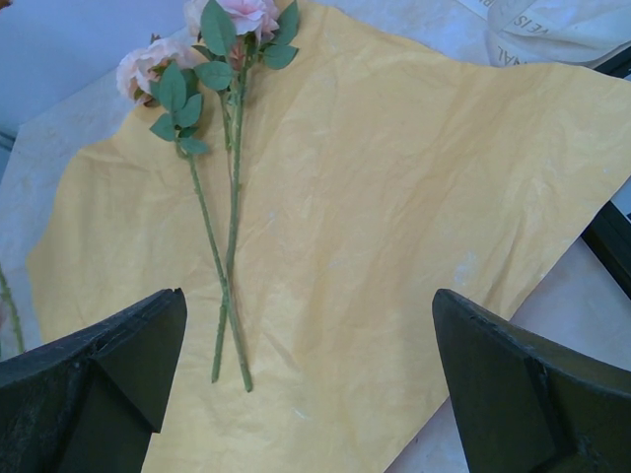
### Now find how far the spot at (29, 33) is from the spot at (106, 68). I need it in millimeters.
About 111 mm

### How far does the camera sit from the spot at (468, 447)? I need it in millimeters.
About 114 mm

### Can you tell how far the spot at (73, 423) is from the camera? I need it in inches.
About 3.2 in

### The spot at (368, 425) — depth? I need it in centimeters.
About 26.4 cm

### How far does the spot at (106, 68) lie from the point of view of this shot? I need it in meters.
About 0.699 m

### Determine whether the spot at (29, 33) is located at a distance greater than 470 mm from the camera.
Yes

